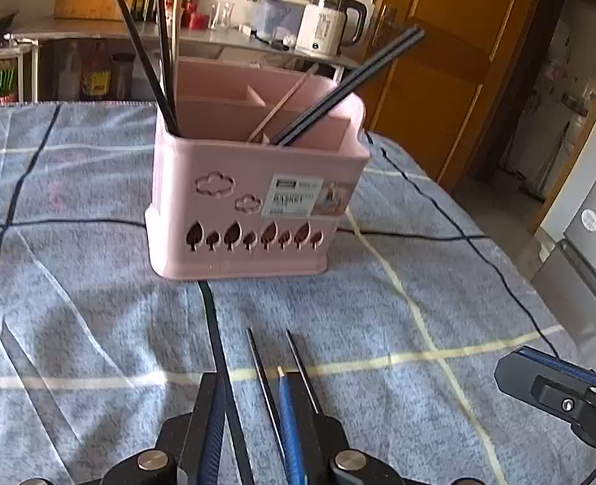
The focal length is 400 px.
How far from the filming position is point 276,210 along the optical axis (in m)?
0.281

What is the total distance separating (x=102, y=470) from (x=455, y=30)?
5.833 ft

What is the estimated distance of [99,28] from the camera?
1.019 meters

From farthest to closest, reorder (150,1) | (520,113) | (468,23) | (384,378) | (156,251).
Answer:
1. (520,113)
2. (468,23)
3. (150,1)
4. (156,251)
5. (384,378)

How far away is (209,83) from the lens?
0.940 feet

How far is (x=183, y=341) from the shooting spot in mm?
236

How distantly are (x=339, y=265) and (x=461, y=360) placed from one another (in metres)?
0.134

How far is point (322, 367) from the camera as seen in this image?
25.2 centimetres

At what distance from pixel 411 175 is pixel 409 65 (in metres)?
1.100

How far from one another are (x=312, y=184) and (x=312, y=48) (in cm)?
112.4

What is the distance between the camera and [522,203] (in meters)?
3.192

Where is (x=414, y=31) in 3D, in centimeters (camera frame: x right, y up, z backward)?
(7.1, 12.6, -20.4)

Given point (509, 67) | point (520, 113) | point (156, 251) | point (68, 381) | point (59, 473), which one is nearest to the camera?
point (59, 473)

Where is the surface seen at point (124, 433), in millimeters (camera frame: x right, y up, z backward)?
(-90, -99, -175)

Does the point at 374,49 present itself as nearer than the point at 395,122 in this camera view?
Yes

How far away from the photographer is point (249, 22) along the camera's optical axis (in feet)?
4.808

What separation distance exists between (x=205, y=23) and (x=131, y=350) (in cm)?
147.0

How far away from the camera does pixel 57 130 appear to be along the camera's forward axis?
0.415 meters

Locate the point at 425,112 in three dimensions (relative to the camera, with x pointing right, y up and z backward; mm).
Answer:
(571, 581, -1627)

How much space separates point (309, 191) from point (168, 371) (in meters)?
0.154

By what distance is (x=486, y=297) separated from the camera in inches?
14.82

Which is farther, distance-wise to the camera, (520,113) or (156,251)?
(520,113)

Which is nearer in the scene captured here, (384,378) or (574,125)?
(384,378)
